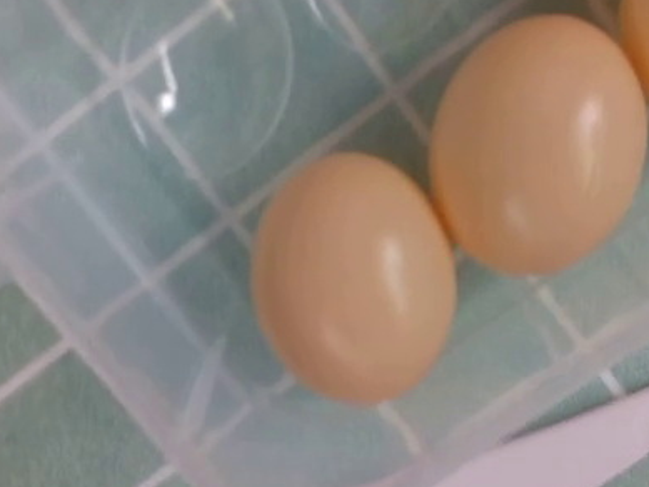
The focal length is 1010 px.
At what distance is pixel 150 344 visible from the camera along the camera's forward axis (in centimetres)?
24.5

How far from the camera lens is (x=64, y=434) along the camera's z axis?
251mm

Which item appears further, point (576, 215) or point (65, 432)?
point (65, 432)

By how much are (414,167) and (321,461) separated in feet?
0.249

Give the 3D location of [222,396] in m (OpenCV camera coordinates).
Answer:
(-0.025, 0.037, 0.246)

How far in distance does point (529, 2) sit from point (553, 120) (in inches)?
1.82

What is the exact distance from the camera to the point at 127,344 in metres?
0.245

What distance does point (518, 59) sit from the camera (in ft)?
0.646

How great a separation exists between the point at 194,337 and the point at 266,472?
38 millimetres

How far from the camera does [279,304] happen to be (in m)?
0.199

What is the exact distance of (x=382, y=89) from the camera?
0.231m

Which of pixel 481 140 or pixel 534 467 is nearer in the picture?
pixel 481 140

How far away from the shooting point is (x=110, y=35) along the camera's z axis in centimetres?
23.0

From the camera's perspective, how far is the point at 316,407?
0.246 metres

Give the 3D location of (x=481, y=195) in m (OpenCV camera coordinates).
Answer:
(0.031, -0.009, 0.198)

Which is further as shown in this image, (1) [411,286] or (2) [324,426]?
(2) [324,426]

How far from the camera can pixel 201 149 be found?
23.5cm

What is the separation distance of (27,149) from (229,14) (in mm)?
56

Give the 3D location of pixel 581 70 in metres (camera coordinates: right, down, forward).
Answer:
(0.049, -0.033, 0.192)

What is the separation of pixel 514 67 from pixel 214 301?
9.2cm

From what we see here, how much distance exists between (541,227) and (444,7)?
60 mm
